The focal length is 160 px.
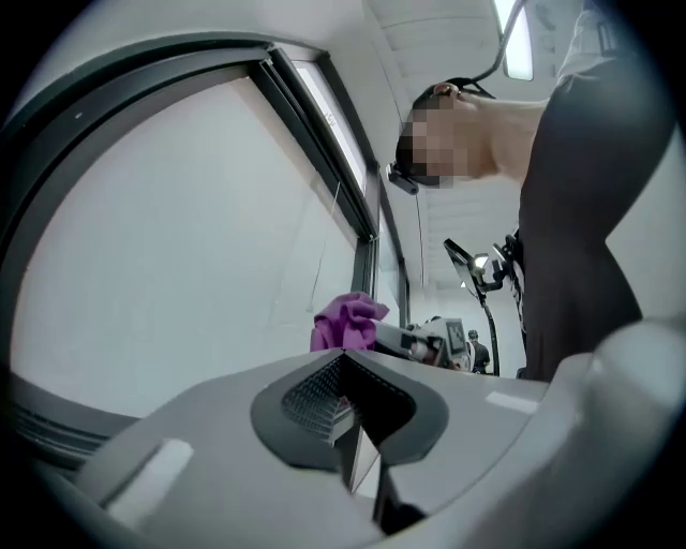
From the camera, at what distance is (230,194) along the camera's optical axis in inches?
10.54

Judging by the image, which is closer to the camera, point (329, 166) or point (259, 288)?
point (259, 288)

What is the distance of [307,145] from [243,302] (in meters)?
0.513

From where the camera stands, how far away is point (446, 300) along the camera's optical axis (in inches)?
141.18

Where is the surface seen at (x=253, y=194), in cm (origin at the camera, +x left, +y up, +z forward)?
(20.4, 18.0, 31.7)

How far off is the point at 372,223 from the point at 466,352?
724 mm

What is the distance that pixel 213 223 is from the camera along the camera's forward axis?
0.241 metres

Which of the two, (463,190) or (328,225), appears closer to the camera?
(328,225)

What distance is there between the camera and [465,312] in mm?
3328

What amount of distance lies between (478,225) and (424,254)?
1070 millimetres

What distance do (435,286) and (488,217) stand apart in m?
2.259

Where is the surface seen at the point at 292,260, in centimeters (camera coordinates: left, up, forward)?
(14.1, 3.9, 43.1)

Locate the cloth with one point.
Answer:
(345,323)

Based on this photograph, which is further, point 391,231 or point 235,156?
point 391,231

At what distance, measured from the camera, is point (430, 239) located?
2620 mm

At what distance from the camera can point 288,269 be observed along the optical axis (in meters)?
0.417

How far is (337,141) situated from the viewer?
46.6 cm

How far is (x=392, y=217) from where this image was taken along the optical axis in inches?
85.13
